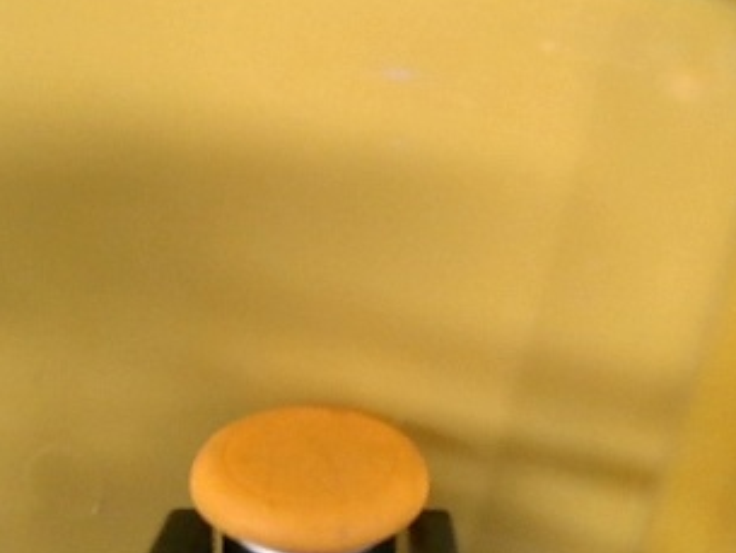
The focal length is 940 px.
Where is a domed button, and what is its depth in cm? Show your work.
Location: (310, 508)
Edge pixels: (189, 482), (428, 482)
Span in the image = 428 - 189 = 239 px
Actual span ~ 3.8 cm
Depth = focal length * actual span / span in the image = 940 * 3.8 / 239 = 14.9 cm
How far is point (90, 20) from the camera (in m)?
0.159
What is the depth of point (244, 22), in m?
0.157
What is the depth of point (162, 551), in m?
0.144
